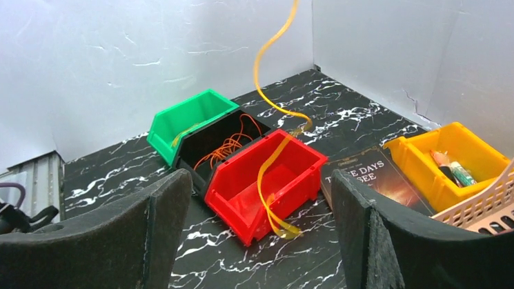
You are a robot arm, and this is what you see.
Looking down the gripper's axis, the fingertips are behind the red bin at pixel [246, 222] by eleven centimetres.
The side of the gripper that the red bin is on is the left.
The forward distance from the fingertips along the gripper's axis to the book at pixel [370, 165] is twenty-four centimetres.
Measured against the claw, the book at pixel [370, 165] lies right.
